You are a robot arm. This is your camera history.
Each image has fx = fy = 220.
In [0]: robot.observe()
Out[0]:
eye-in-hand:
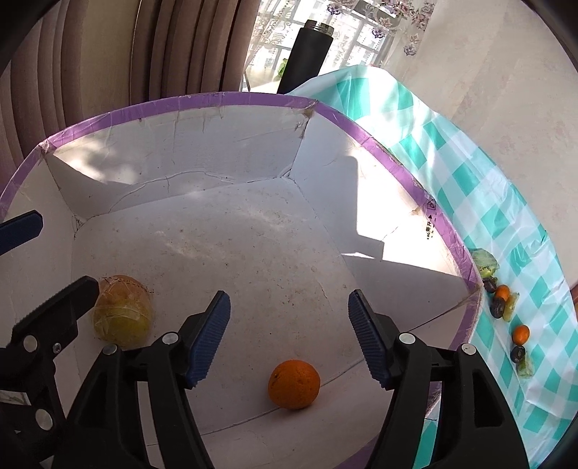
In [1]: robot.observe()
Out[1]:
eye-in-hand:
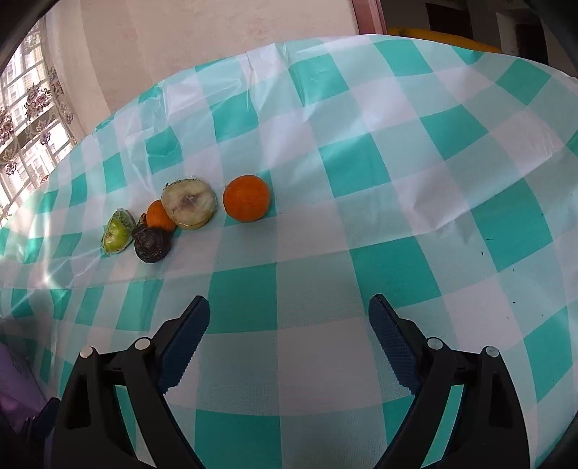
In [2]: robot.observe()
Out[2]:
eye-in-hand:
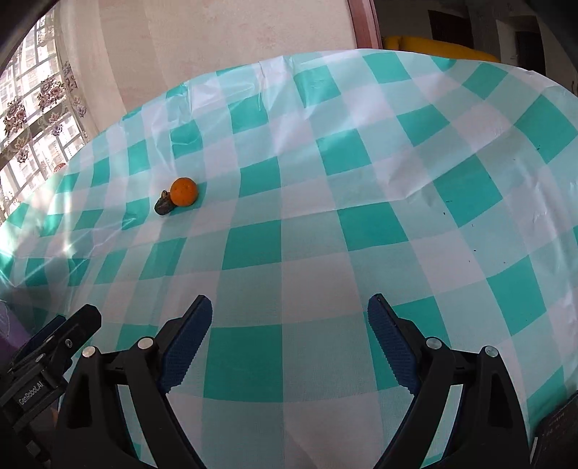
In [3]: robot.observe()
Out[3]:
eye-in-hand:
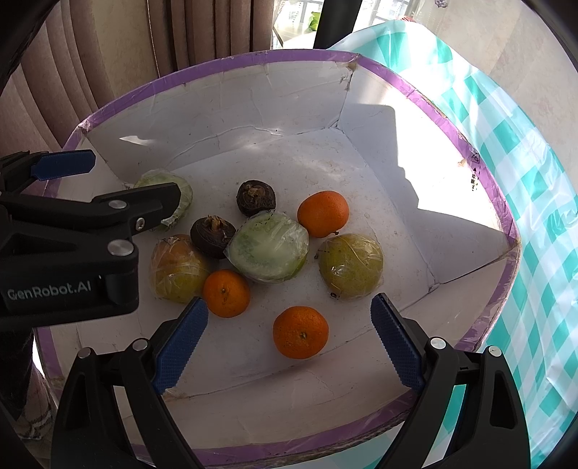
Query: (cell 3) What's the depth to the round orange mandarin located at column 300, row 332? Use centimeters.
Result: roughly 14.8 cm
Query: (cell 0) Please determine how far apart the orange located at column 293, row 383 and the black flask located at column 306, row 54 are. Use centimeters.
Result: roughly 45.9 cm
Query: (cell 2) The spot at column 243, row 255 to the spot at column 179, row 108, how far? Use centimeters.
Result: roughly 27.7 cm
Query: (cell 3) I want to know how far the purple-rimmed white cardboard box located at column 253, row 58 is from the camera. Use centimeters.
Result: roughly 15.6 cm
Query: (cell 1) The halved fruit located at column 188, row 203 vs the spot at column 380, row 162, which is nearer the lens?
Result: the spot at column 380, row 162
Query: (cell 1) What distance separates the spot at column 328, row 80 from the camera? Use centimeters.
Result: roughly 19.7 cm
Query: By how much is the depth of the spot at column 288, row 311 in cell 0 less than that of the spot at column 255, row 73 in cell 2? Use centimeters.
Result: 7.4 cm
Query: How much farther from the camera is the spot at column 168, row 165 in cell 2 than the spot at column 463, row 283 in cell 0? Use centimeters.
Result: 19.5 cm
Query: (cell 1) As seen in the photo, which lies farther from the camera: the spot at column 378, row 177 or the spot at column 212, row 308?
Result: the spot at column 378, row 177
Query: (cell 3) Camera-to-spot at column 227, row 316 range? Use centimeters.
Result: roughly 15.7 cm
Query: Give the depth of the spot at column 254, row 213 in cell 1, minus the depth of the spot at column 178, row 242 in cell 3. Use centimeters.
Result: 3.3 cm
